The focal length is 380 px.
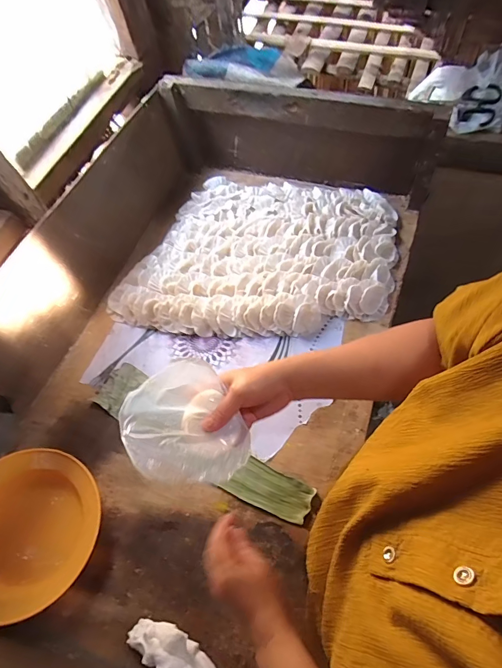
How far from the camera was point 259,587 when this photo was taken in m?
0.362

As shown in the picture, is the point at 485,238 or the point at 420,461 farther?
the point at 485,238

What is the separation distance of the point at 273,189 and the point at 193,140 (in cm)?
21.1

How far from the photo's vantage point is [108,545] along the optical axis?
525 millimetres

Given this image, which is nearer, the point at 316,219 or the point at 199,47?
the point at 316,219

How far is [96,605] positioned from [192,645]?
0.147m

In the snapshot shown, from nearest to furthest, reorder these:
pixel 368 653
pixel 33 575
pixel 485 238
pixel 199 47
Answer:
1. pixel 368 653
2. pixel 33 575
3. pixel 485 238
4. pixel 199 47

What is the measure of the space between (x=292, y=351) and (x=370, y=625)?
462 millimetres

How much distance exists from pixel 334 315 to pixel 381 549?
464 millimetres

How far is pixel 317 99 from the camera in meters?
0.707

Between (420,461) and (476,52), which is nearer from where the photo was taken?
(420,461)

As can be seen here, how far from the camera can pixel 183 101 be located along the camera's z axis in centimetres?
81.6

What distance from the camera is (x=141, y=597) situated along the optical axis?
0.483 meters

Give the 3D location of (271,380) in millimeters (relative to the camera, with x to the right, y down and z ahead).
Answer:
(24, 53, 412)

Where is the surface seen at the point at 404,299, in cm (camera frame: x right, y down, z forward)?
(41.8, -8.9, 100.3)

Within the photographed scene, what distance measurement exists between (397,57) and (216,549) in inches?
38.82

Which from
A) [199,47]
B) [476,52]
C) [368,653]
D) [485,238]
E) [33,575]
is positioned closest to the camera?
[368,653]

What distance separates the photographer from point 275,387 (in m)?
0.417

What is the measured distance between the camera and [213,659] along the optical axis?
0.436 metres

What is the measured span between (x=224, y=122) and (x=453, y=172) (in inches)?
18.25

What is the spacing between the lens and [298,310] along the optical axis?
65.1 centimetres

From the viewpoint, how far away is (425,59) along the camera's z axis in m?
0.817

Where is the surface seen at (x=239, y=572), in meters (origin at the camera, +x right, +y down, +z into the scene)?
(-0.012, 0.254, 0.377)
